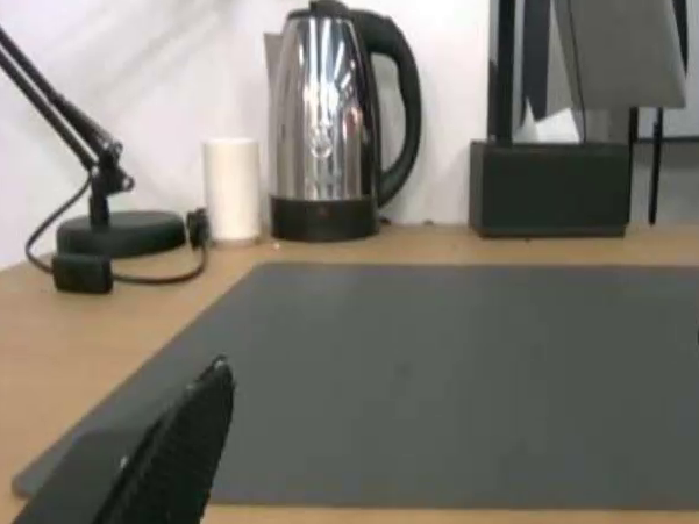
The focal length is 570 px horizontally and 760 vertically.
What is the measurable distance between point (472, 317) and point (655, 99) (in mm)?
1635

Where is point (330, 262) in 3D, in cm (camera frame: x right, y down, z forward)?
(-1.9, 0.1, 64.2)

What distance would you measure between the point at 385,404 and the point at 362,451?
4.4 cm

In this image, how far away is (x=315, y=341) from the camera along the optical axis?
379 mm

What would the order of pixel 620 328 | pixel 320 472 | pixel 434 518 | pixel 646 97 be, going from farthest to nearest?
1. pixel 646 97
2. pixel 620 328
3. pixel 320 472
4. pixel 434 518

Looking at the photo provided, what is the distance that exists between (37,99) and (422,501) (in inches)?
25.91

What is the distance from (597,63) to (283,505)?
1.972 m

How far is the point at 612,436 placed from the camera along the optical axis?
0.240 metres

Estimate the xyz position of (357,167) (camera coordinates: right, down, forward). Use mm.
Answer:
(13, -90, 744)

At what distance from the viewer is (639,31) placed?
5.480ft

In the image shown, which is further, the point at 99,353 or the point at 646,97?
the point at 646,97

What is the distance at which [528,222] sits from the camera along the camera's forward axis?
72.9cm

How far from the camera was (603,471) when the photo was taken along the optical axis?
214 millimetres

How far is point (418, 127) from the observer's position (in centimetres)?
78.5

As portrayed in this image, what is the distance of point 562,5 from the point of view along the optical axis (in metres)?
1.889

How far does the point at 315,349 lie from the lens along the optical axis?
364 millimetres

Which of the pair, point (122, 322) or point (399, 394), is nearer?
point (399, 394)

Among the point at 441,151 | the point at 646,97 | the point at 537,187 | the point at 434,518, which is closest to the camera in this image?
the point at 434,518

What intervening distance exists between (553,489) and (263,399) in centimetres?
15.1

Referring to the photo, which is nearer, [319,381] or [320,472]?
[320,472]

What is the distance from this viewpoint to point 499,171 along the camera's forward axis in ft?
2.361

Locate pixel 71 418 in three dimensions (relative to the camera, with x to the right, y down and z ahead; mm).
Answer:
(-137, 59, 295)

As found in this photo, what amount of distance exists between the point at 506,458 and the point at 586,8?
185.8 cm
